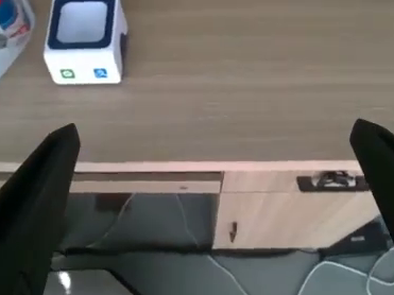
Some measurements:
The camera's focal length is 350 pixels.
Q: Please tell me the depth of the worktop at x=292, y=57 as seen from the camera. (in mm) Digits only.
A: 519
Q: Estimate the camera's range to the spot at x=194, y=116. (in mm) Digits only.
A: 464
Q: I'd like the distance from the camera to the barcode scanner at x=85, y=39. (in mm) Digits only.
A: 446
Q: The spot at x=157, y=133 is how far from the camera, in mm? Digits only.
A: 449
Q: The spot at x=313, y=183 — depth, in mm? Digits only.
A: 527
